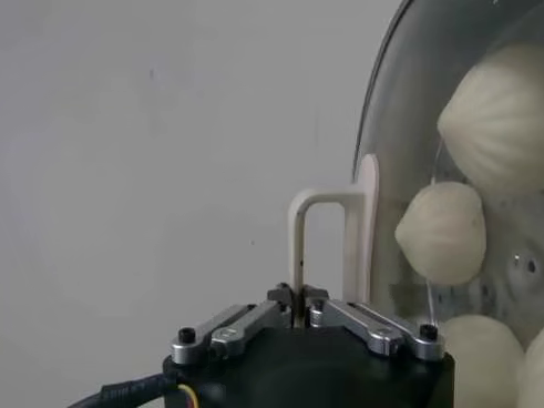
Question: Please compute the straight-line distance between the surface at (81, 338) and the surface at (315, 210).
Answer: Straight line: 40.2 cm.

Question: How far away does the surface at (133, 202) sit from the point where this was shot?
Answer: The surface at (133, 202) sits about 50.8 cm away.

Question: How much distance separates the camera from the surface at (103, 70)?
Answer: Maybe 47.4 cm.

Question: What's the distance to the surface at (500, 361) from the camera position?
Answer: The surface at (500, 361) sits about 20.4 cm away.

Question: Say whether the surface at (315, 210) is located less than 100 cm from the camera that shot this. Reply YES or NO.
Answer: YES

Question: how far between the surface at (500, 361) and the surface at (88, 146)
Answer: About 50.6 cm apart.

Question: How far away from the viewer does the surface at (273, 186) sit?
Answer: Roughly 49.9 cm from the viewpoint.

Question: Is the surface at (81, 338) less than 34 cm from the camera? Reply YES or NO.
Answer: NO

